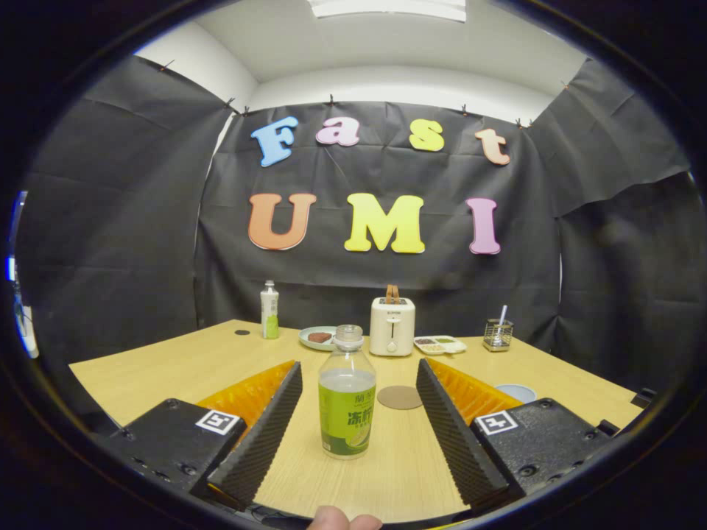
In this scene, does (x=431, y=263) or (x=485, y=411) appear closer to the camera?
(x=485, y=411)

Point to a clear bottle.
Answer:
(347, 397)

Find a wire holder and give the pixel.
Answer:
[498, 334]

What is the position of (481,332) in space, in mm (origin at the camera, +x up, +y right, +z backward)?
(-336, 554, -886)

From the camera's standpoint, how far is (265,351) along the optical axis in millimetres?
576

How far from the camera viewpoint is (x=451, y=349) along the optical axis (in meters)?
0.60

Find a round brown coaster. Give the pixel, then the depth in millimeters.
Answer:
[399,397], 355 millimeters

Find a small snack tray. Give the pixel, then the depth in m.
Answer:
[440, 344], 0.647 m

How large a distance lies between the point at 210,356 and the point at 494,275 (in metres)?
1.09

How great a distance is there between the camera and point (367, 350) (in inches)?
25.93

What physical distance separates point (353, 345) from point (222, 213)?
997mm

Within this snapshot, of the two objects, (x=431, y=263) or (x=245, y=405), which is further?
(x=431, y=263)

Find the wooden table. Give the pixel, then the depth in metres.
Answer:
(180,368), 0.358 metres

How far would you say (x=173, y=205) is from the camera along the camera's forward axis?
2.448ft

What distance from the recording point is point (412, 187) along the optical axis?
3.192 feet

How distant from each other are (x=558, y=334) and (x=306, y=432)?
1.21 meters

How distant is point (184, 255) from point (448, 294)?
1134 mm

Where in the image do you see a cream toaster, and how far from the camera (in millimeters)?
(392, 326), 595 millimeters

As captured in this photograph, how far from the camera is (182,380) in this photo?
31.0 centimetres

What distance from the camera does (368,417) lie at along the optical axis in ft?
0.60

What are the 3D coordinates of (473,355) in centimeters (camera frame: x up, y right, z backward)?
(-29.7, 33.9, -56.6)

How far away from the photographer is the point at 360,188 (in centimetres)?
98.8

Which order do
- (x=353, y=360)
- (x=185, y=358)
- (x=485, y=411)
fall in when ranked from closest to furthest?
(x=485, y=411) → (x=353, y=360) → (x=185, y=358)
